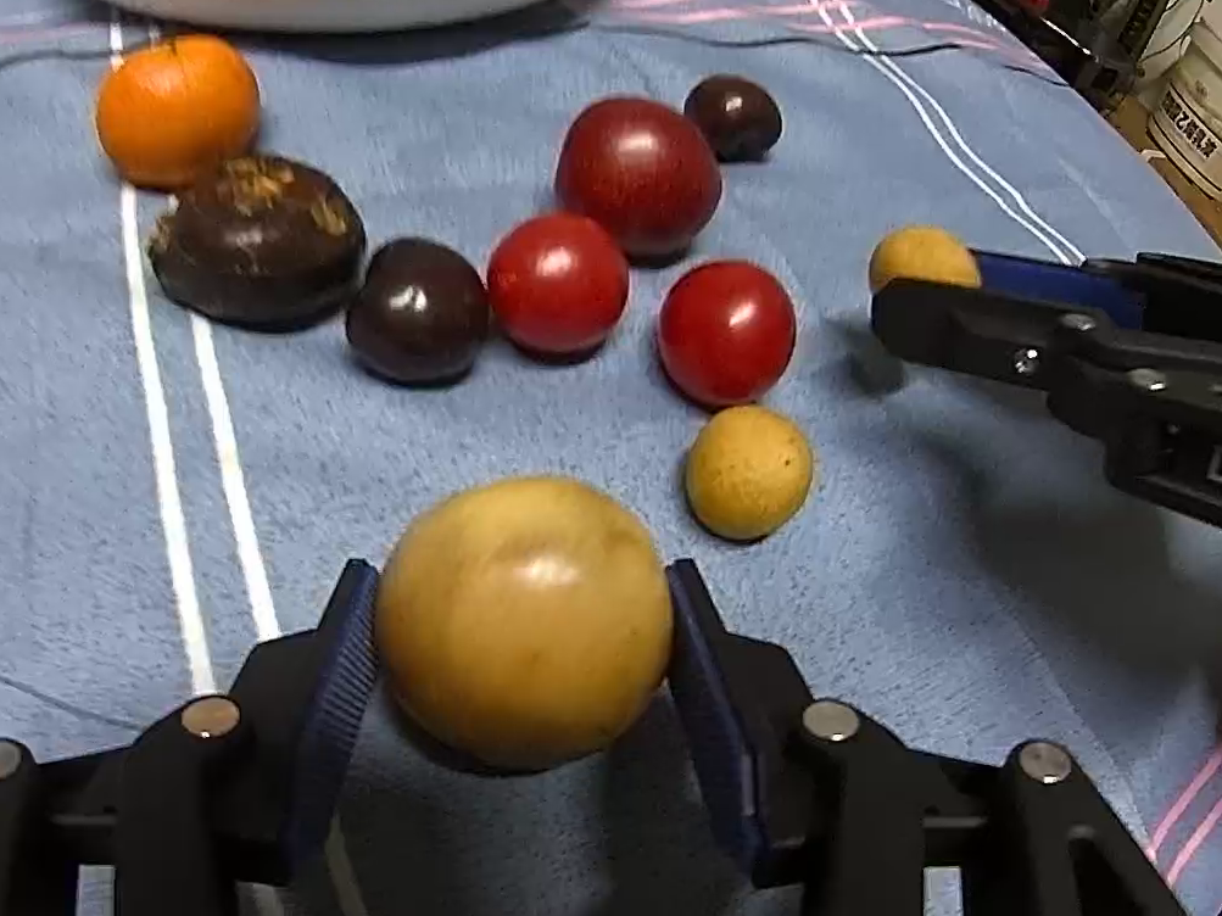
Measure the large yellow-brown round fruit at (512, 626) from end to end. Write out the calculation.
Real size ≈ 4.3 cm
Edge pixels: (383, 667), (664, 579)
Apparent size = √((664 − 383)² + (667 − 579)²) = 294 px
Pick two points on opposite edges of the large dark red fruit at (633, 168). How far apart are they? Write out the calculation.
Real size ≈ 4.0 cm
Edge pixels: (574, 122), (706, 225)
Apparent size = √((706 − 574)² + (225 − 122)²) = 167 px
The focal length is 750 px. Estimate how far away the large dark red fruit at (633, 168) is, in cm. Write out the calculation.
Distance = focal length × real size / apparent size = 750 × 4.0 / 167 = 18.0 cm
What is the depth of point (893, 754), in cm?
6.6
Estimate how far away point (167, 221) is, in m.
0.148
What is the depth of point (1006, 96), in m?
0.305
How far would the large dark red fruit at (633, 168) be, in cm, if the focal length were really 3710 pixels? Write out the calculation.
Distance = focal length × real size / apparent size = 3710 × 4.0 / 167 = 88.9 cm
